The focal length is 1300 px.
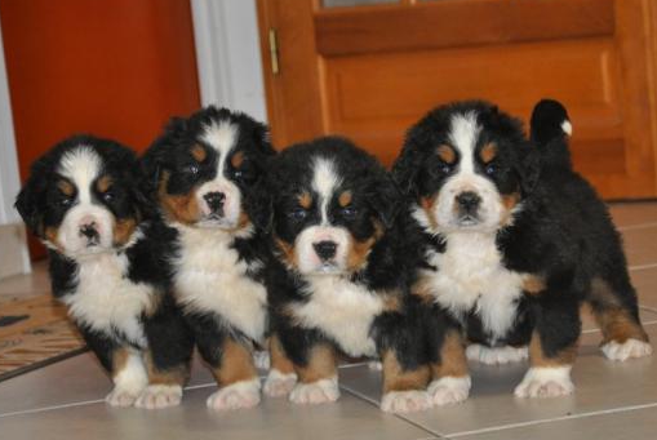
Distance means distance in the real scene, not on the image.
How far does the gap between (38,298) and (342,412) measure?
2.20 m

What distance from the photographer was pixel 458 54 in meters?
5.75

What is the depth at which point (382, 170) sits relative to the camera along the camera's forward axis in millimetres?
3039

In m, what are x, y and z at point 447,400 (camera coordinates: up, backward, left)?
(-0.42, -3.02, -0.28)

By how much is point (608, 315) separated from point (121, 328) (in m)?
1.25

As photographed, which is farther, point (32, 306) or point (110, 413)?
point (32, 306)

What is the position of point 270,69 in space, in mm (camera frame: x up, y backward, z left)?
(713, -6131, 274)

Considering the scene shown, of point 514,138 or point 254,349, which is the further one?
point 254,349

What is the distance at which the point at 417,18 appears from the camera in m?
5.78

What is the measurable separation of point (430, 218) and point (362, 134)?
9.91ft

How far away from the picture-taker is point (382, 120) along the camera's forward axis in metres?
5.94

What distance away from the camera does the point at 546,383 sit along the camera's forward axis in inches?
117

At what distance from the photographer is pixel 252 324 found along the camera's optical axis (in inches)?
127

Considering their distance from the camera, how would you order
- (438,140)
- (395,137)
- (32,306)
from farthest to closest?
(395,137)
(32,306)
(438,140)

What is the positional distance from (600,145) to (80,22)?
2.42 meters

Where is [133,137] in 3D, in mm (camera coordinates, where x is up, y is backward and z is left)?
(396, -6223, 933)

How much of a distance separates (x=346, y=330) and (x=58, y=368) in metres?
1.23

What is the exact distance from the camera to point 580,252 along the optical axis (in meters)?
3.08

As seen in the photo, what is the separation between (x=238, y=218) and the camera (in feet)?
10.3

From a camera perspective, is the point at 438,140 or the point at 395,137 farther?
the point at 395,137

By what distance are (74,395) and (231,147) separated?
895 millimetres

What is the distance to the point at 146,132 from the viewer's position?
627 centimetres

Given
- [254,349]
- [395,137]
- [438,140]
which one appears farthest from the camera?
[395,137]
